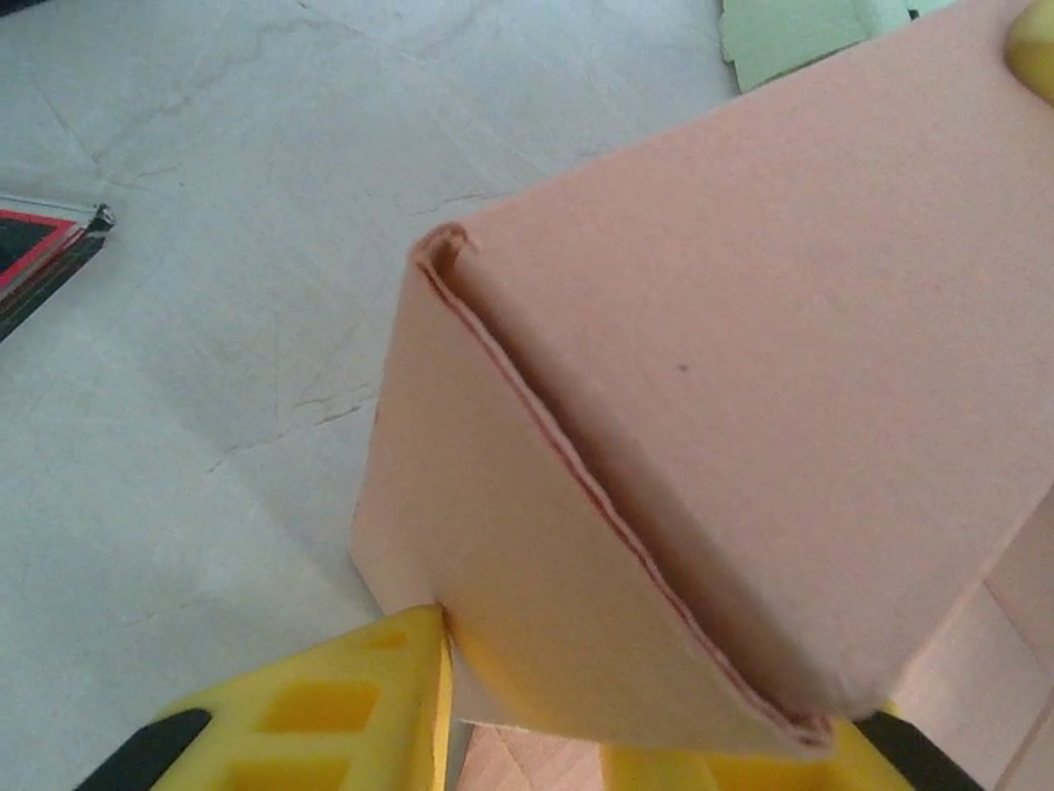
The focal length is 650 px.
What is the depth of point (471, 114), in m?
0.173
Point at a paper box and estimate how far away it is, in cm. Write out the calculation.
Pixel: (741, 330)
Endpoints: (703, 119), (703, 745)
Size in pixels = 745 - 119 = 626 px
True size: about 5.8 cm
Distance = focal length * true size / size in pixels = 650 * 5.8 / 626 = 6.0 cm
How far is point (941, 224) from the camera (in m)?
0.065
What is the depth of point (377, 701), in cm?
6.6
